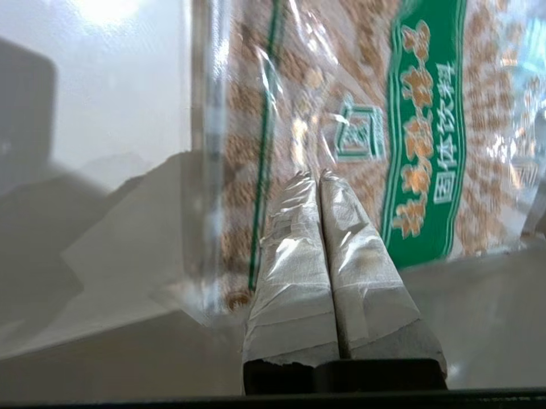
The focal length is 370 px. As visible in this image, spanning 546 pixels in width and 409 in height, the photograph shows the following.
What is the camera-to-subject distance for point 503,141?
0.844 feet

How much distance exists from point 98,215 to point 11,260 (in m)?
0.040

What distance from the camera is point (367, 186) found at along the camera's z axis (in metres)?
0.196

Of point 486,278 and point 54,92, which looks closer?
point 54,92

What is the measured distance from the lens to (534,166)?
275 millimetres

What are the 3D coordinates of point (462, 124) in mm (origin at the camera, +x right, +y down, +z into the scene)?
(119, -51, 227)

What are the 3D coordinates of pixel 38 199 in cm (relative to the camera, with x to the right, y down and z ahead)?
(-10.2, -0.2, 16.2)

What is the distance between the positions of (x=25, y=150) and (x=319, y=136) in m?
0.128

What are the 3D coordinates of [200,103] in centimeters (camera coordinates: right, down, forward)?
(-3.5, -4.8, 17.6)

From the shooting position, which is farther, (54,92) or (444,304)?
(444,304)

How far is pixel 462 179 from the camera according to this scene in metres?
0.233

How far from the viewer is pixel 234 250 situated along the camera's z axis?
7.65 inches

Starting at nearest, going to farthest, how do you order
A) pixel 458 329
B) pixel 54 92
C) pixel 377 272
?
pixel 377 272
pixel 54 92
pixel 458 329

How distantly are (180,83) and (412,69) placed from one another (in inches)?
4.90

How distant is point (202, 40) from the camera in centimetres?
17.1

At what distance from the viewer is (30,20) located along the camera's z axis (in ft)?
0.463

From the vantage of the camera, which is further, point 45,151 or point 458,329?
point 458,329

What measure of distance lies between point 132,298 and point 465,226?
218mm

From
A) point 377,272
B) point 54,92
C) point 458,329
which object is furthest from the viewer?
point 458,329

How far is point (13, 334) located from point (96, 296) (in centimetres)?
3.8

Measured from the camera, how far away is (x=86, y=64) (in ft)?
0.508

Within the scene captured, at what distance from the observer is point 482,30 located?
22.5 centimetres

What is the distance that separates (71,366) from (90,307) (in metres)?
0.028
